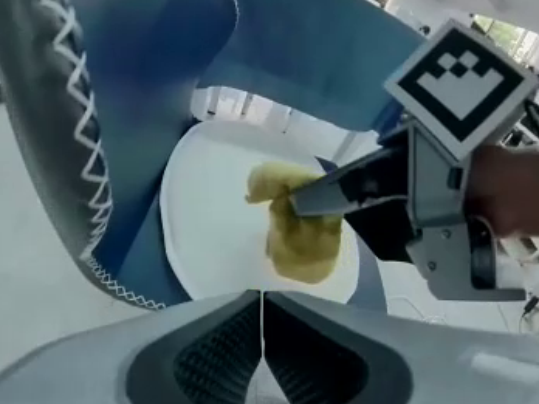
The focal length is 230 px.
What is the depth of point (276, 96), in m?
0.607
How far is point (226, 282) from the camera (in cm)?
25.6
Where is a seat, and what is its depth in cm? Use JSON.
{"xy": [216, 237], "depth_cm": 29.1}
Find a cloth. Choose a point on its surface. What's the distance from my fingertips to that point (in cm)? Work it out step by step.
Where the fingertips would meet: at (277, 287), depth ≈ 11.0 cm
Cloth: at (299, 228), depth ≈ 20.6 cm
Ahead = object depth − fingertip depth = 20.6 − 11.0 = 9.6 cm
Right of the fingertips ≈ 2.7 cm
Down from the fingertips ≈ -1.0 cm
Straight-line distance = √(ahead² + right² + down²) = √(9.6² + 2.7² + (-1.0)²) = 10.0 cm
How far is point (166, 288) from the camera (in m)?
0.233
